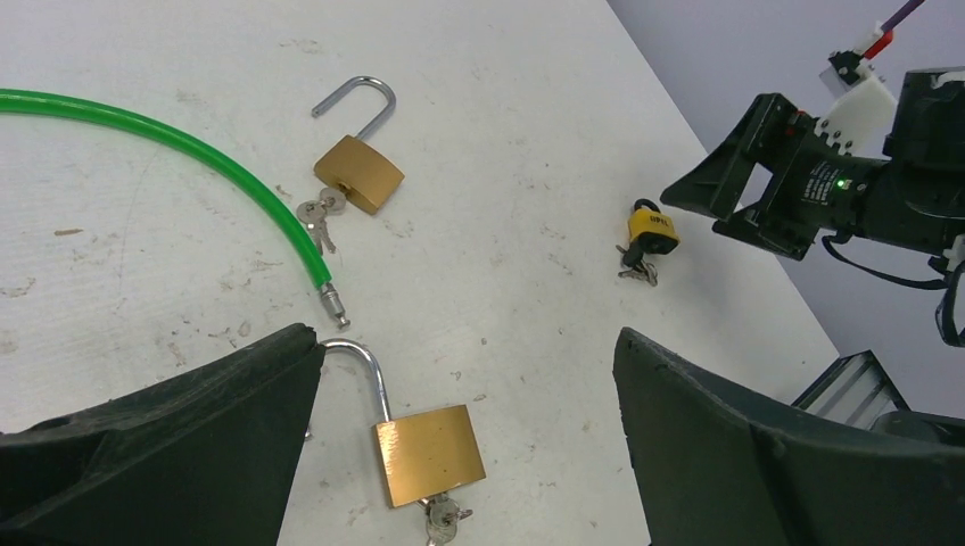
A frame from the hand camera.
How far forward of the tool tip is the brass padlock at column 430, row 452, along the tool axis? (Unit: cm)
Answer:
The forward offset of the brass padlock at column 430, row 452 from the gripper's fingertips along the approach axis is 3.0 cm.
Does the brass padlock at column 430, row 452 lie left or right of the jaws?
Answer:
The brass padlock at column 430, row 452 is positioned to the gripper's left.
